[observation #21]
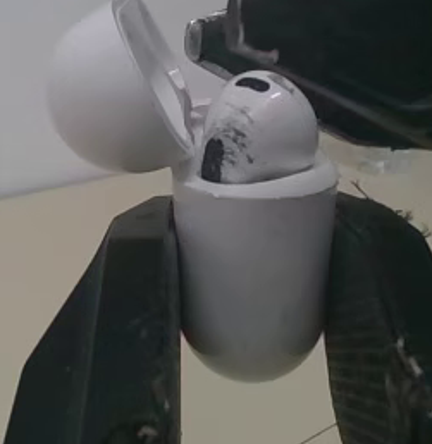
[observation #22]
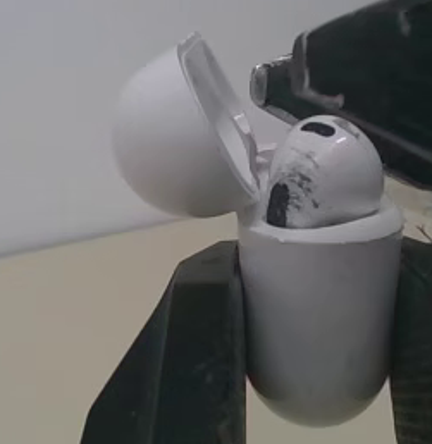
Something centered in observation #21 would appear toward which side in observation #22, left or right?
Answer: right
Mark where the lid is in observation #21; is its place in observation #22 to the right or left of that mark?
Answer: right
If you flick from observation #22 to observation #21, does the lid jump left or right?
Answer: left
